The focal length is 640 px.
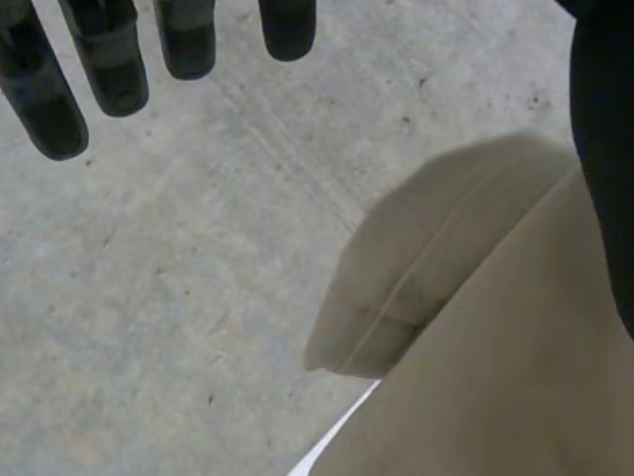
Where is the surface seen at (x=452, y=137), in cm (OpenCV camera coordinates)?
(12.8, -9.4, 61.1)

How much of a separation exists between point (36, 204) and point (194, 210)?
0.130 m

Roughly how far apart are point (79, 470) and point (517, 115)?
519 mm

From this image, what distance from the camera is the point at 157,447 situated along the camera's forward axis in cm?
53.9

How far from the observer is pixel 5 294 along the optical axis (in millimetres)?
518

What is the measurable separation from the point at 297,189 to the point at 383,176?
0.268ft

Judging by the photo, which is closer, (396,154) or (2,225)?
(2,225)

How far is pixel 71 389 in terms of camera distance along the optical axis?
526 mm

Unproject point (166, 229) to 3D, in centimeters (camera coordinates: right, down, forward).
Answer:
(-13.0, -0.6, 54.9)

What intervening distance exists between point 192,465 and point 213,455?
0.020 m

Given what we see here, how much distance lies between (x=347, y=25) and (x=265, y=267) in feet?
0.760

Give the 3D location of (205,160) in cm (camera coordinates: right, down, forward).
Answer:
(-9.7, -6.7, 55.9)

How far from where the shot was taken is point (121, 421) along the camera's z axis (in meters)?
0.533

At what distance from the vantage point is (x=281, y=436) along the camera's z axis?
1.849 ft

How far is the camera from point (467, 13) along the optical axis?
0.618 m

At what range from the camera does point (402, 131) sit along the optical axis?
600 mm

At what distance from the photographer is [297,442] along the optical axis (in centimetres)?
56.7

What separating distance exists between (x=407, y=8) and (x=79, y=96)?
30.4 cm

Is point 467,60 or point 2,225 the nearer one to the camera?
point 2,225

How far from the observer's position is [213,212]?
0.559 meters
